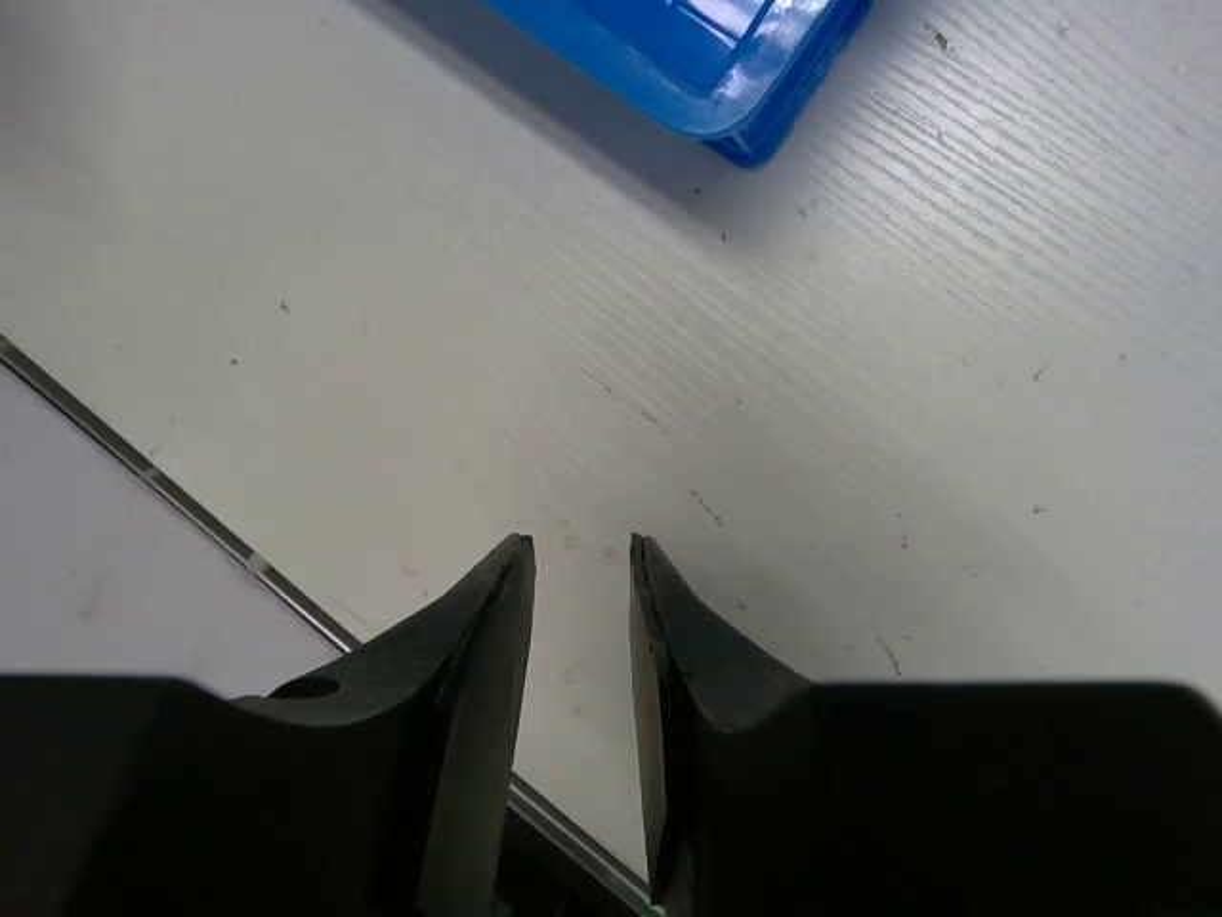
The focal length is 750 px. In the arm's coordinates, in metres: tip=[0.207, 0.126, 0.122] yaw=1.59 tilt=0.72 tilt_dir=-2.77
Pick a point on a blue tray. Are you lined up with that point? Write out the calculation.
Blue tray: at (718, 96)
Spot straight below the gripper: (688, 451)
Gap right in the image ≈ 0.020 m
Gap up in the image ≈ 0.090 m
Image right, in the arm's axes = (cos(yaw), sin(yaw)) = (cos(1.59), sin(1.59)) = (-0.019, 1.000)
Image up, in the arm's axes = (-sin(yaw), cos(yaw)) = (-1.000, -0.019)
Move = gap right × image right + gap up × image up = 0.020 × (-0.019, 1.000) + 0.090 × (-1.000, -0.019) = (-0.090, 0.018) m
Goal = tip + move = (0.207, 0.126) + (-0.090, 0.018) = (0.117, 0.144) m
Distance to move = √((-0.090)² + 0.018²) = 0.092 m
Lined up (within 0.02 m)? 0.092 ≥ 0.02, so no
